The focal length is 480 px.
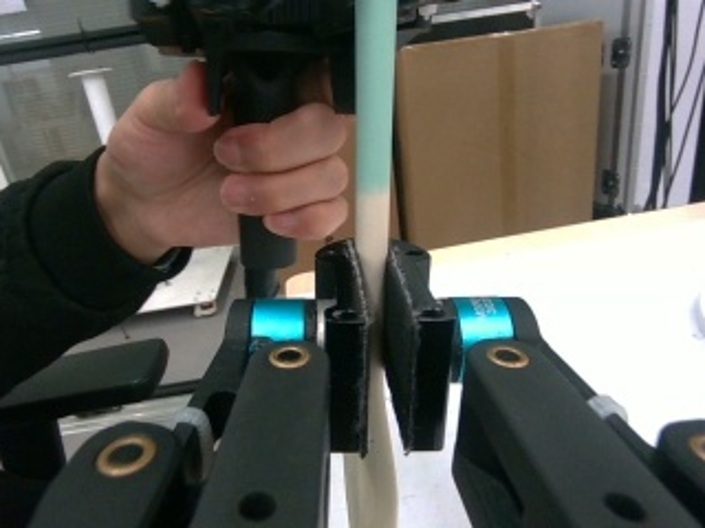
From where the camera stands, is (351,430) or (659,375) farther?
(659,375)

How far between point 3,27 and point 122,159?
8.602ft

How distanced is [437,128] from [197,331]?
45.23 inches

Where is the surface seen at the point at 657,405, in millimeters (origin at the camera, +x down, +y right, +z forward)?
(85, 182, 297)

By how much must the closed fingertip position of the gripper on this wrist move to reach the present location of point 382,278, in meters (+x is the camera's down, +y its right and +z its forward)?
(-0.003, 0.005, -0.010)

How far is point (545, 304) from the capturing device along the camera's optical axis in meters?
0.423

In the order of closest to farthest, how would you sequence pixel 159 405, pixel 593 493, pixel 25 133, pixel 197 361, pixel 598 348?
pixel 593 493 → pixel 598 348 → pixel 159 405 → pixel 197 361 → pixel 25 133

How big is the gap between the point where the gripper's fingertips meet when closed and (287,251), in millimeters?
85

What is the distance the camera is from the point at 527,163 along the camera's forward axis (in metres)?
1.830

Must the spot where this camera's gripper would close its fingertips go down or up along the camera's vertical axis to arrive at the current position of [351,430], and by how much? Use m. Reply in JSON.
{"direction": "down", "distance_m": 0.023}

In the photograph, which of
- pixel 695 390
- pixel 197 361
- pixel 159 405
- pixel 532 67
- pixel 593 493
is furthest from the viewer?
pixel 532 67

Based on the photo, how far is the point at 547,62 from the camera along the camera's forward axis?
1.717m

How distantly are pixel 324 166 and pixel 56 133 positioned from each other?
2633 millimetres

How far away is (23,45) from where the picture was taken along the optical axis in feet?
3.213

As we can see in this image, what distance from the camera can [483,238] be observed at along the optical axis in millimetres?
1907

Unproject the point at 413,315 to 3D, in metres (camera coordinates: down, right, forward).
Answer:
(0.009, 0.010, 0.082)

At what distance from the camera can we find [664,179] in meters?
1.216

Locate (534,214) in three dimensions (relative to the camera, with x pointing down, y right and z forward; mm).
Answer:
(-193, 703, 1910)

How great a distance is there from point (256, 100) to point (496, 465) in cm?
14.6

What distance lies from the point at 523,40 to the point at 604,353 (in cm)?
161.7

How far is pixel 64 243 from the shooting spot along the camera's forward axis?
22.7 cm

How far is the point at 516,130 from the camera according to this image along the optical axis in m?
1.778

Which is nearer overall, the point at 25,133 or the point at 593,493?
the point at 593,493

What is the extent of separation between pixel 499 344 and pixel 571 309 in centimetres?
37.5

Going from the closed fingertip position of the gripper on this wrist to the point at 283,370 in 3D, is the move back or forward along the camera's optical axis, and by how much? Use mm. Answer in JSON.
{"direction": "back", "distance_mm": 47}

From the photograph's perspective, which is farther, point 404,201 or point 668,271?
point 404,201

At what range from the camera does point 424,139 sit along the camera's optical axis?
1727 mm
